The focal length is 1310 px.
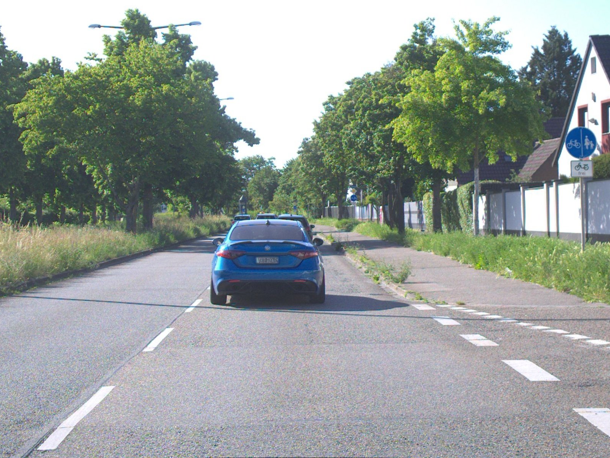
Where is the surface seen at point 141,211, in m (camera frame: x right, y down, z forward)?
(-7.59, -0.82, 60.47)

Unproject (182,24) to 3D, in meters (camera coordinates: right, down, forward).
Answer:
(-6.52, -10.81, 69.42)

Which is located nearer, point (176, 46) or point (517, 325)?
point (517, 325)

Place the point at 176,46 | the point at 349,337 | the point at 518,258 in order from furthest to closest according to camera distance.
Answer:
the point at 176,46 > the point at 518,258 > the point at 349,337

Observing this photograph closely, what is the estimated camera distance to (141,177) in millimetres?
64248

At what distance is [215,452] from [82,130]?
5094 centimetres

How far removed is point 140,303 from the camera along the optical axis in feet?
72.2

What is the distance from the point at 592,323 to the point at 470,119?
22.3 m

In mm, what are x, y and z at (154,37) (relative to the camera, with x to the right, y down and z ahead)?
(-7995, -10044, 69162)

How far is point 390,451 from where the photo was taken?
8.08 meters

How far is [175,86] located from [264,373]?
1848 inches

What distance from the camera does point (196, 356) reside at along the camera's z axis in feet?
44.9

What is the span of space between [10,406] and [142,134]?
4626 centimetres

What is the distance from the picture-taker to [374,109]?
2118 inches

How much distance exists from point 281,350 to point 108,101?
45.3 meters

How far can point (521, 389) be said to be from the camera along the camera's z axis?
10.5 meters

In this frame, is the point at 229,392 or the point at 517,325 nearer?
the point at 229,392

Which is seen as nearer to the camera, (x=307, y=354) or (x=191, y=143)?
(x=307, y=354)

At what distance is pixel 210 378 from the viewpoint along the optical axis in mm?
11739

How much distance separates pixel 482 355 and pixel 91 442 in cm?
546

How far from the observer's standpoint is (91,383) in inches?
456

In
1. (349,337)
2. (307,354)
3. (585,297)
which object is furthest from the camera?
(585,297)

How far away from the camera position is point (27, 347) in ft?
48.8
